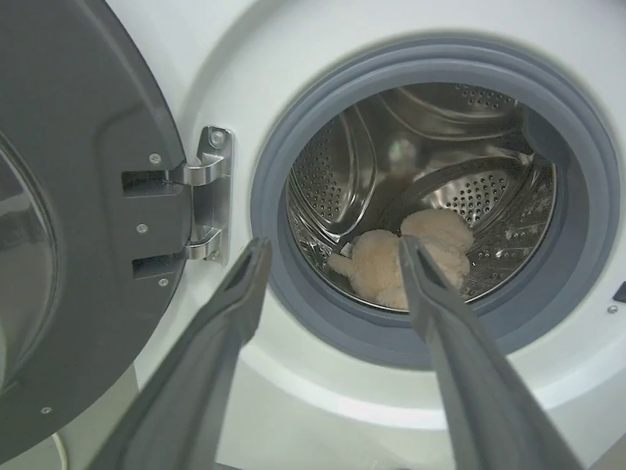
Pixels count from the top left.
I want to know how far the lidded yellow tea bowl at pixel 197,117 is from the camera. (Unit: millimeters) Not in view
What distance separates the cream-beige plush laundry at pixel 378,263 from the camera? (Unit: millimeters) About 521 millimetres
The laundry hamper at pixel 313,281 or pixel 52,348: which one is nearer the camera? Not in this picture
